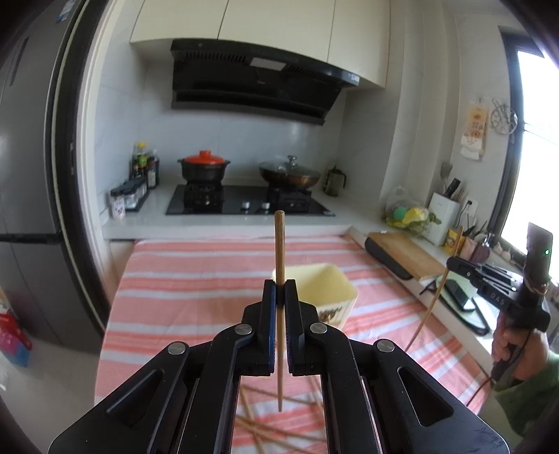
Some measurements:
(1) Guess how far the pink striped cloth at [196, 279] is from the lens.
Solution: 21.8 inches, roughly.
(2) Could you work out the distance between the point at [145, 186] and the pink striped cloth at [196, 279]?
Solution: Close to 25.5 inches.
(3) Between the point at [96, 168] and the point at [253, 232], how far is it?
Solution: 25.2 inches
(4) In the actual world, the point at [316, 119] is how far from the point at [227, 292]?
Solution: ~43.8 inches
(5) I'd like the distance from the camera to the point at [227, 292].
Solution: Its depth is about 21.1 inches.
